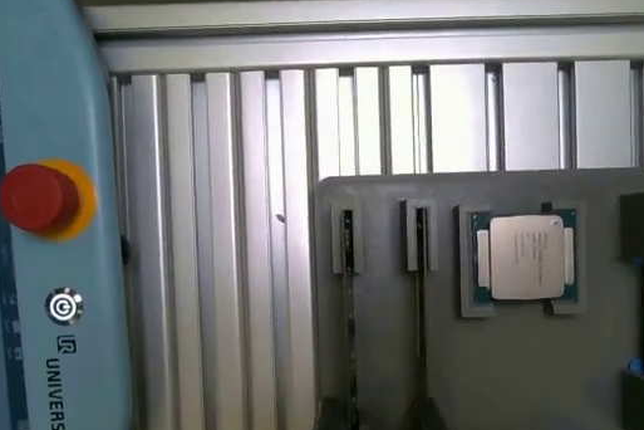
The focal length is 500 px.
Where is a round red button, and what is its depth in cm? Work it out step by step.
Location: (39, 199)
Edge pixels: (38, 165), (38, 231)
Size in the image = 231 - 165 = 66 px
Physical size ≈ 2.8 cm
Distance = focal length × physical size / size in the image = 500 × 2.8 / 66 = 21.2 cm
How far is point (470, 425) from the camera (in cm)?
26.4
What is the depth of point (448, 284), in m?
0.261
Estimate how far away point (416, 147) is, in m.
0.269
